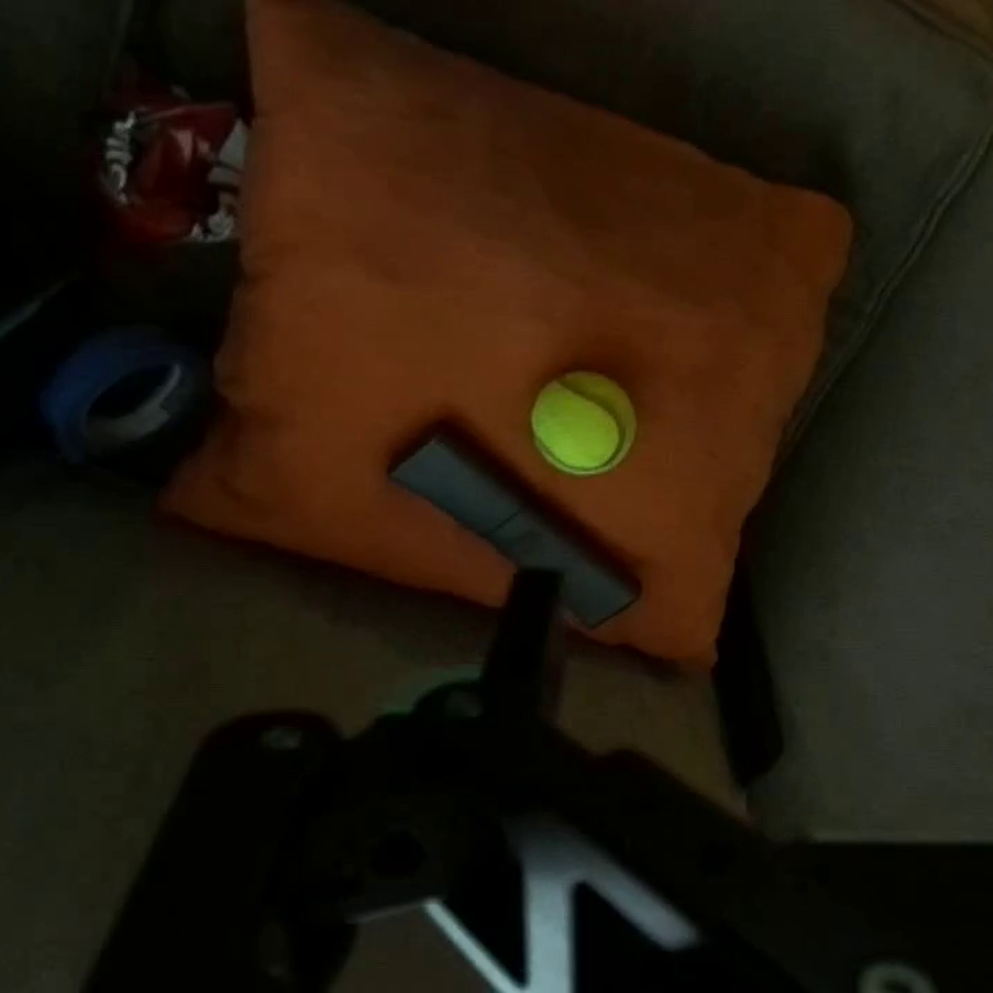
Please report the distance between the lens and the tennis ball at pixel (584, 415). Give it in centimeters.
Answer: around 60cm
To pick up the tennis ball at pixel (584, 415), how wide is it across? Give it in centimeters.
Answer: around 6cm
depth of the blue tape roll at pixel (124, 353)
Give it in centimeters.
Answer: around 66cm
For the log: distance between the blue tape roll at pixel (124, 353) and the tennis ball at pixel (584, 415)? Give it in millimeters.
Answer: around 309mm
